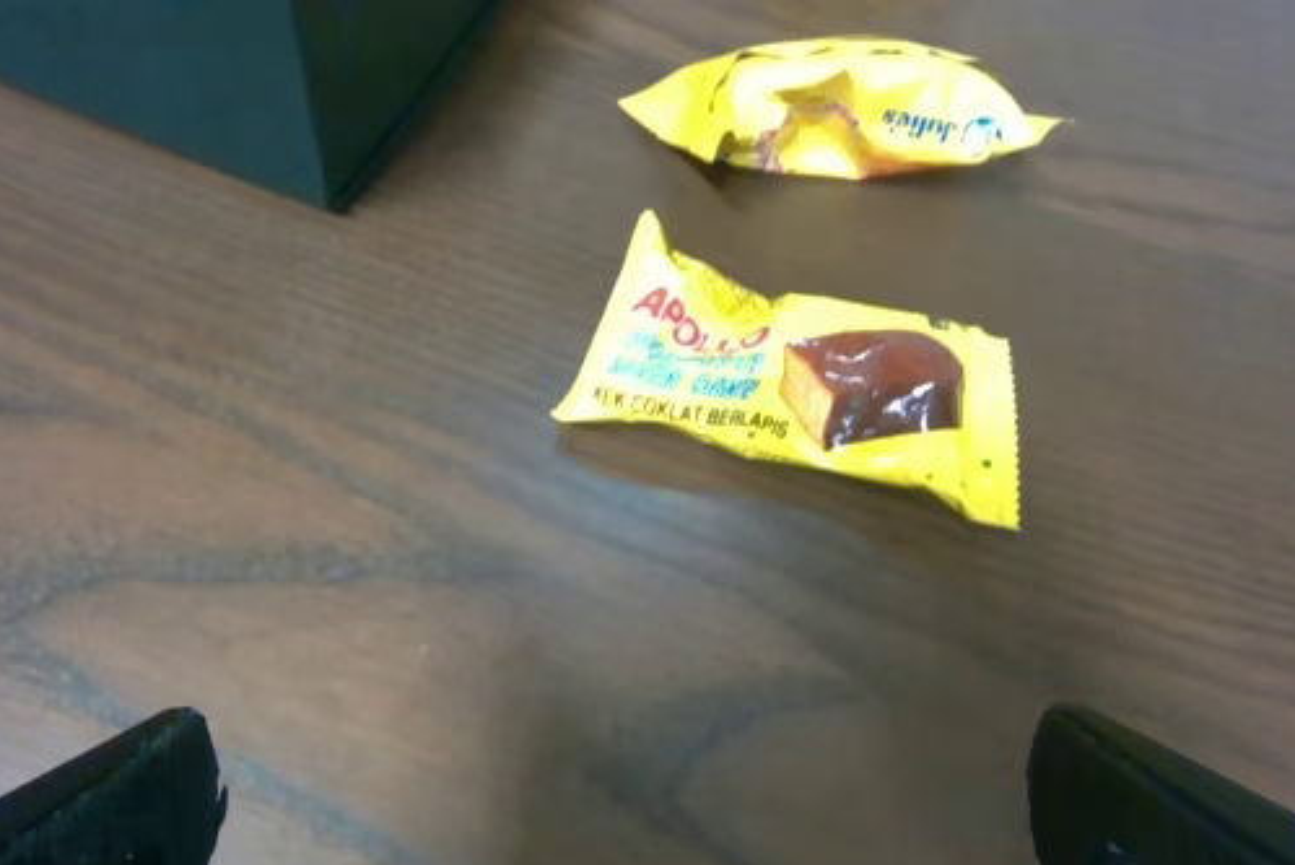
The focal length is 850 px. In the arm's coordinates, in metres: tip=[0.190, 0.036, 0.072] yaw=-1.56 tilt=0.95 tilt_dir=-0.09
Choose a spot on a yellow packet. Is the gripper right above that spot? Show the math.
Yellow packet: pixel (862, 390)
Spot straight below the gripper: (553, 844)
Error right in the picture ≈ 0.066 m
Error up in the picture ≈ 0.095 m
Picture right, in the arm's axes = (cos(yaw), sin(yaw)) = (cos(-1.56), sin(-1.56)) = (0.011, -1.000)
Picture up, in the arm's axes = (-sin(yaw), cos(yaw)) = (1.000, 0.011)
Move = error right × picture right + error up × picture up = 0.066 × (0.011, -1.000) + 0.095 × (1.000, 0.011) = (0.096, -0.065) m
New position = tip + move = (0.190, 0.036) + (0.096, -0.065) = (0.286, -0.029) m
Length of the move = √(0.096² + (-0.065)²) = 0.116 m
Lined up (within 0.02 m)? 0.116 ≥ 0.02, so no
